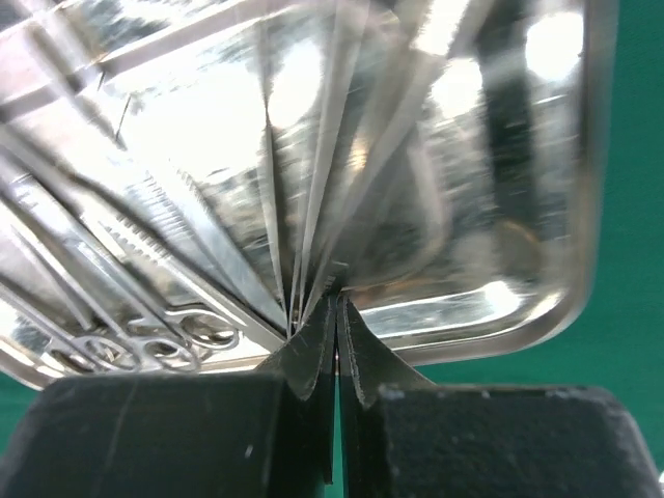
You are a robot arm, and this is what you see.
What depth would a depth sensor at the camera report for point (102, 82)? No need to be exact. 10 cm.
Is point (139, 80) more than 7 cm from where the picture was taken? True or false? True.
Does the camera see point (149, 292) at a greater distance than point (335, 147)? True or false? True.
If I'm looking through this camera, how far away is point (396, 351)? No need to be exact. 16 cm.
Depth reading at point (4, 299)? No need to be exact. 17 cm.
